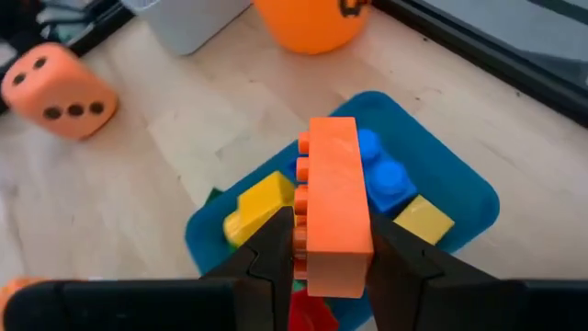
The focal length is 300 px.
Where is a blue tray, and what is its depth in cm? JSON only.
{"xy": [450, 184], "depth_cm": 20.6}
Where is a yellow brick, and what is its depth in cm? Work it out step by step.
Pixel: (421, 219)
Edges: (406, 207), (442, 236)
Size in pixels = sqrt((442 - 406)^2 + (236 - 207)^2) = 46 px
True size ≈ 3.1 cm
Distance from the camera = focal length * true size / size in pixels = 300 * 3.1 / 46 = 20.2 cm
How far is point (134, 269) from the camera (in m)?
0.288
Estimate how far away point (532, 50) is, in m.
0.265
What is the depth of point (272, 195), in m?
0.203
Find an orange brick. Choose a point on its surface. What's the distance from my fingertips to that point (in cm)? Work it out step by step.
Where the fingertips would meet: pixel (324, 217), depth ≈ 10.9 cm
Orange brick: pixel (340, 246), depth ≈ 8.5 cm
Forward = object depth - fingertip depth = 8.5 - 10.9 = -2.4 cm
Right of the fingertips ≈ 0.2 cm
Down from the fingertips ≈ 0.4 cm
Distance = sqrt(forward^2 + right^2 + down^2) = sqrt((-2.4)^2 + 0.2^2 + 0.4^2) = 2.4 cm
